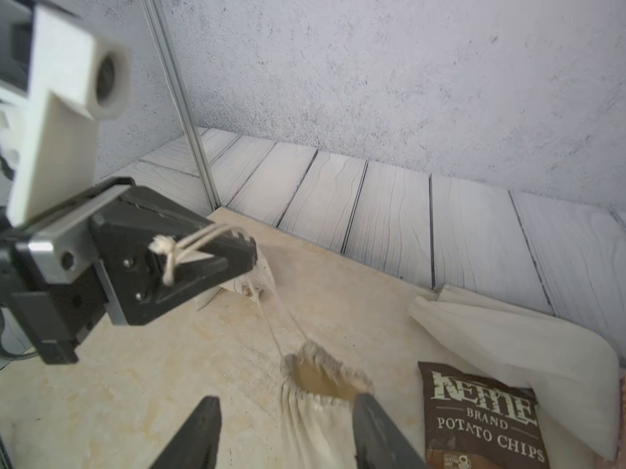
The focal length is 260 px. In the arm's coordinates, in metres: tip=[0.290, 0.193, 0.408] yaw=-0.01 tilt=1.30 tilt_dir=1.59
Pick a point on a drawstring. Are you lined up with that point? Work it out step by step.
Drawstring: at (163, 245)
Spot straight below the gripper: below the picture
Offset right in the picture ≈ -0.060 m
Offset up in the picture ≈ 0.060 m
Picture right, in the arm's axes = (cos(yaw), sin(yaw)) = (cos(-0.01), sin(-0.01)) = (1.000, -0.010)
Picture up, in the arm's axes = (-sin(yaw), cos(yaw)) = (0.010, 1.000)
Move = offset right × picture right + offset up × picture up = -0.060 × (1.000, -0.010) + 0.060 × (0.010, 1.000) = (-0.059, 0.061) m
New position = tip + move = (0.290, 0.193) + (-0.059, 0.061) = (0.231, 0.254) m
Length of the move = √((-0.059)² + 0.061²) = 0.085 m
Lined up (within 0.02 m)? 0.085 ≥ 0.02, so no
